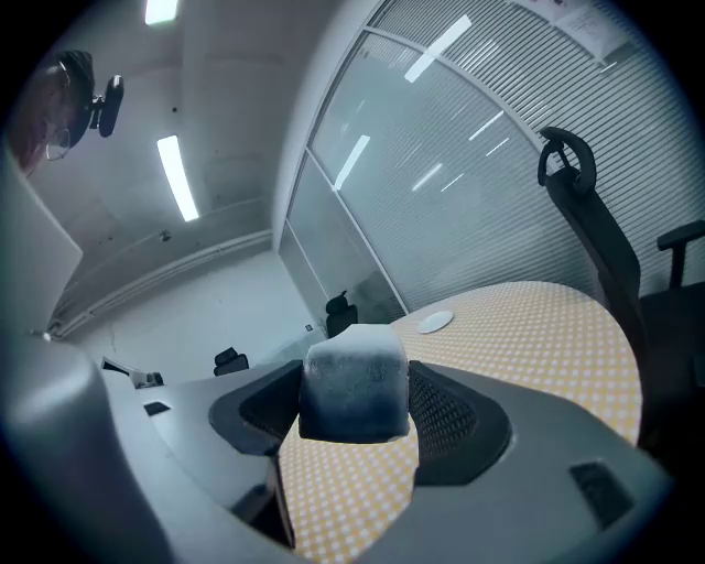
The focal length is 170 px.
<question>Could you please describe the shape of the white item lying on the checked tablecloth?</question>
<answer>It looks like a flat oval or round disc.</answer>
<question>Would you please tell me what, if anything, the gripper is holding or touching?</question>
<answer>The gripper is holding a blue-grey block with a paler top between its two dark fingers.</answer>
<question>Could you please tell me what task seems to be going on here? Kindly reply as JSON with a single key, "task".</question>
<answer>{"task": "picking up or moving an object with a gripper above a table"}</answer>
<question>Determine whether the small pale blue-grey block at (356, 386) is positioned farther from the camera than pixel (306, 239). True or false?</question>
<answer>false</answer>
